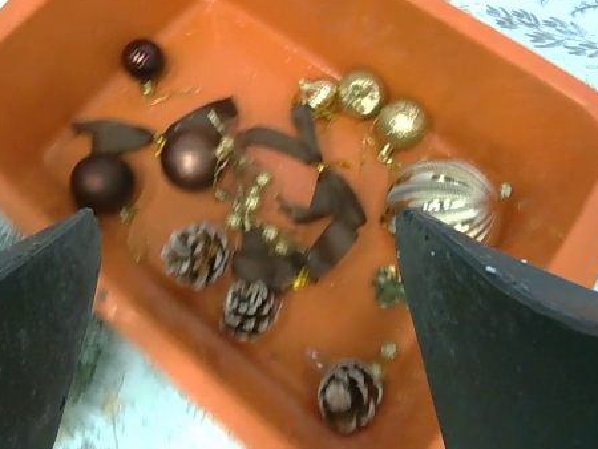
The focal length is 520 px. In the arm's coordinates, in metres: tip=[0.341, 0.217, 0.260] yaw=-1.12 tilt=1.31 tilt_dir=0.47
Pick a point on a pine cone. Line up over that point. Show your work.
Pine cone: pixel (350, 392)
Spot straight below the gripper: (277, 324)
Offset right in the picture ≈ 0.044 m
Offset up in the picture ≈ -0.044 m
Picture right, in the arm's axes = (cos(yaw), sin(yaw)) = (cos(-1.12), sin(-1.12)) = (0.436, -0.900)
Picture up, in the arm's axes = (-sin(yaw), cos(yaw)) = (0.900, 0.436)
Move = offset right · picture right + offset up · picture up = 0.044 · (0.436, -0.900) + (-0.044) · (0.900, 0.436) = (-0.020, -0.059) m
Target = tip + move = (0.341, 0.217) + (-0.020, -0.059) = (0.321, 0.158) m
Length of the move = √((-0.020)² + (-0.059)²) = 0.062 m
Lined up before the move (within 0.02 m)? 0.062 ≥ 0.02, so no
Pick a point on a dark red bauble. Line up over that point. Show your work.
Dark red bauble: pixel (102, 182)
Spot straight below the gripper: (277, 324)
Offset right in the picture ≈ -0.119 m
Offset up in the picture ≈ 0.094 m
Picture right, in the arm's axes = (cos(yaw), sin(yaw)) = (cos(-1.12), sin(-1.12)) = (0.436, -0.900)
Picture up, in the arm's axes = (-sin(yaw), cos(yaw)) = (0.900, 0.436)
Move = offset right · picture right + offset up · picture up = -0.119 · (0.436, -0.900) + 0.094 · (0.900, 0.436) = (0.033, 0.148) m
Target = tip + move = (0.341, 0.217) + (0.033, 0.148) = (0.374, 0.365) m
Length of the move = √(0.033² + 0.148²) = 0.152 m
Lined up before the move (within 0.02 m)? 0.152 ≥ 0.02, so no
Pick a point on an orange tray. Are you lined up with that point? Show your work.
Orange tray: pixel (255, 3)
Spot straight below the gripper: (277, 324)
Offset right in the picture ≈ -0.009 m
Offset up in the picture ≈ 0.263 m
Picture right, in the arm's axes = (cos(yaw), sin(yaw)) = (cos(-1.12), sin(-1.12)) = (0.436, -0.900)
Picture up, in the arm's axes = (-sin(yaw), cos(yaw)) = (0.900, 0.436)
Move = offset right · picture right + offset up · picture up = -0.009 · (0.436, -0.900) + 0.263 · (0.900, 0.436) = (0.233, 0.123) m
Target = tip + move = (0.341, 0.217) + (0.233, 0.123) = (0.574, 0.340) m
Length of the move = √(0.233² + 0.123²) = 0.263 m
Lined up (within 0.02 m)? 0.263 ≥ 0.02, so no
